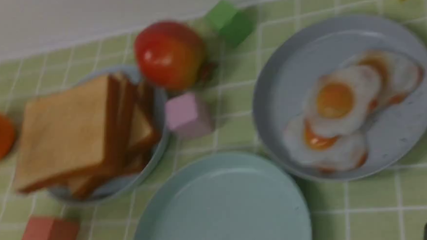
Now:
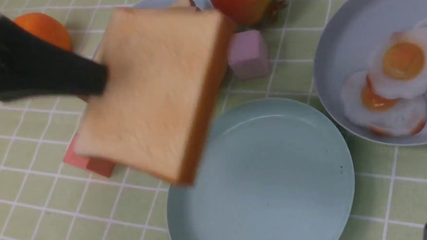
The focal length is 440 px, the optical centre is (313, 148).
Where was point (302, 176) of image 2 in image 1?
[261, 226]
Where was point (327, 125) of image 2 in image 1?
[276, 173]
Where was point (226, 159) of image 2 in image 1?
[183, 223]
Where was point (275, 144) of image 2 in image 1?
[229, 199]
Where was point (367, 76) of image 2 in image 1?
[305, 119]
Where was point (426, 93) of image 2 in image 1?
[362, 127]
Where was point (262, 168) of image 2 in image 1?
[220, 226]
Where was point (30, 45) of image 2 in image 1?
moved
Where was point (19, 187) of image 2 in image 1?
out of view
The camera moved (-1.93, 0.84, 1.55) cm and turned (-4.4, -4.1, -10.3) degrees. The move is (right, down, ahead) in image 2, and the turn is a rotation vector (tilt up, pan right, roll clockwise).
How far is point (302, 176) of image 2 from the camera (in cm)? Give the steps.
In image 1: (261, 226)
Lens distortion: small
Corrected for the turn = (261, 226) rotated by (4.4, 4.1, 10.3) degrees = (283, 184)
Shift in x = 283 - 302 = -19 px
Pixels from centre = 283 - 313 = -30 px
Depth = (focal length * move right - pixels from centre * move ahead) / shift = (440 * (-1.93) - (-30) * 1.55) / (-19) = (-849.2 - (-46.5)) / (-19) = -802.7 / (-19) = 42.2 cm
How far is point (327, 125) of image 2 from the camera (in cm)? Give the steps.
In image 1: (276, 173)
Lens distortion: small
Corrected for the turn = (276, 173) rotated by (4.4, 4.1, 10.3) degrees = (307, 135)
Shift in x = 307 - 327 = -20 px
Pixels from centre = 307 - 313 = -6 px
Depth = (focal length * move right - pixels from centre * move ahead) / shift = (440 * (-1.93) - (-6) * 1.55) / (-20) = (-849.2 - (-9.3)) / (-20) = -839.9 / (-20) = 42.0 cm
